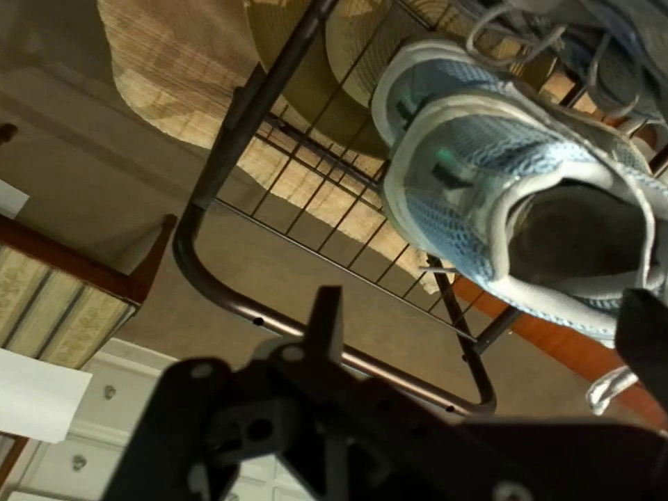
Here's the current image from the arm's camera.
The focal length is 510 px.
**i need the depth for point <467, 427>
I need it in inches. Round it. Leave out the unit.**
4

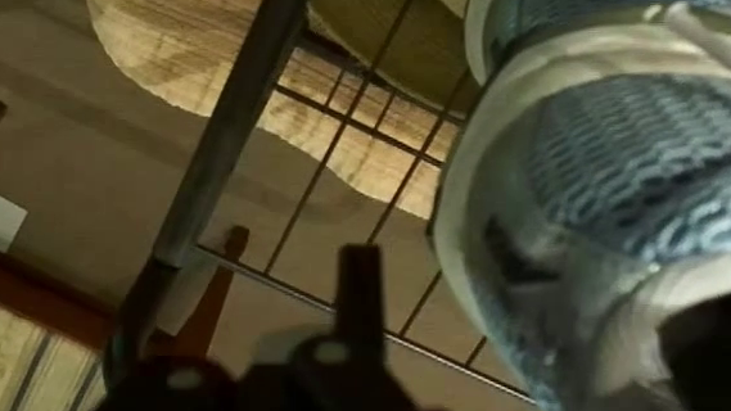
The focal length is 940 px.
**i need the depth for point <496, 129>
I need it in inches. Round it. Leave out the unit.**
7

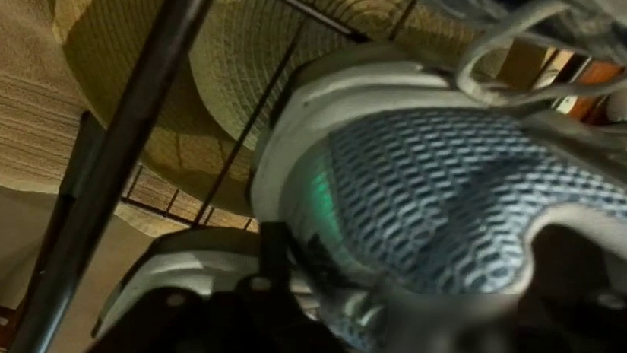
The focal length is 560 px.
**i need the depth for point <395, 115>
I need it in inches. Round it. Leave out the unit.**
6

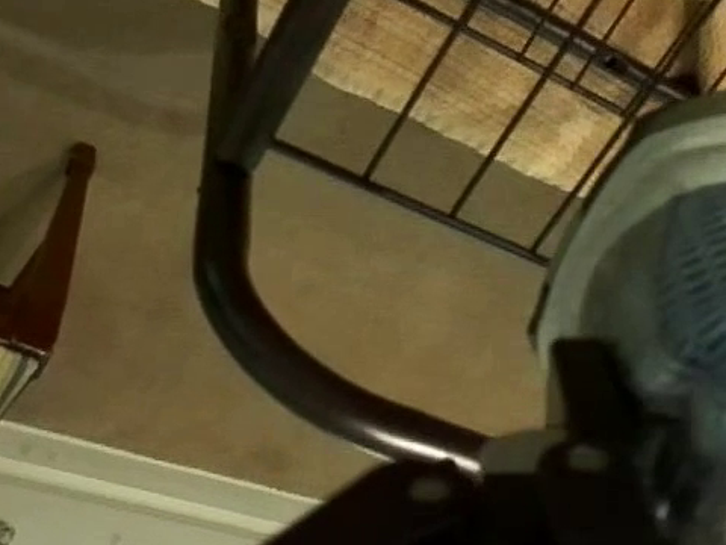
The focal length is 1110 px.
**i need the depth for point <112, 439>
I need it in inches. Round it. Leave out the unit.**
71

